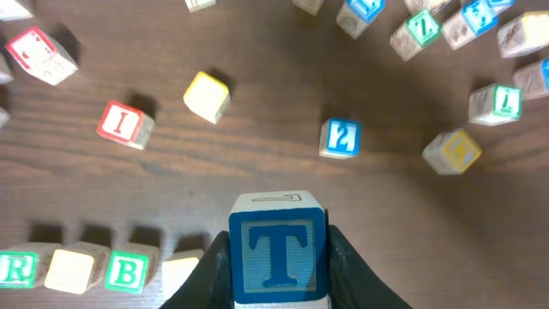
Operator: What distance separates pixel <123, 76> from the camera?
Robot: I'd say 26.9 cm.
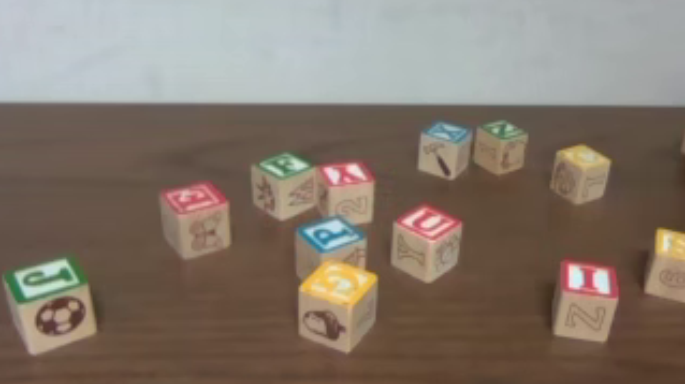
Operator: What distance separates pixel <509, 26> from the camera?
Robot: I'd say 61.3 cm.
